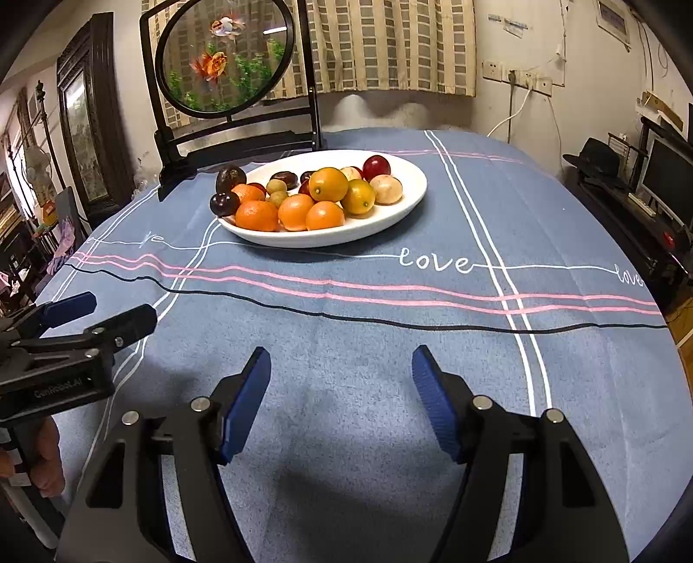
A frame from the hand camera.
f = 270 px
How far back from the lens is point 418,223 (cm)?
About 26.5 centimetres from the camera.

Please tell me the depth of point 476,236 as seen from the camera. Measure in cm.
Point 476,236 sits about 24.2 centimetres away.

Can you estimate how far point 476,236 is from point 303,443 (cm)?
Straight line: 23.6 centimetres.

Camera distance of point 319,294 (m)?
Depth: 0.210 metres.

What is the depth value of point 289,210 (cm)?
Maybe 24.7 centimetres.

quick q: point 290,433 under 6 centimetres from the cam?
no

